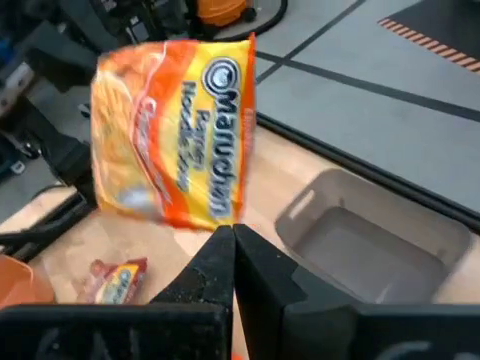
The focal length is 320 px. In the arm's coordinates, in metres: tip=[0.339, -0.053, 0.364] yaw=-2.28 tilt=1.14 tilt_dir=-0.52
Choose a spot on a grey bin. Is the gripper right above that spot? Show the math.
Grey bin: at (384, 248)
Going straight down, the gripper lands: below the picture
Offset right in the picture ~ 0.122 m
Offset up in the picture ~ 0.181 m
Picture right, in the arm's axes = (cos(yaw), sin(yaw)) = (cos(-2.28), sin(-2.28)) = (-0.651, -0.759)
Picture up, in the arm's axes = (-sin(yaw), cos(yaw)) = (0.759, -0.651)
Move = offset right * picture right + offset up * picture up = 0.122 * (-0.651, -0.759) + 0.181 * (0.759, -0.651) = (0.058, -0.210) m
New position = tip + move = (0.339, -0.053) + (0.058, -0.210) = (0.397, -0.263) m
Distance to move = sqrt(0.058**2 + (-0.210)**2) = 0.218 m
Lined up (within 0.02 m)? 0.218 >= 0.02, so no
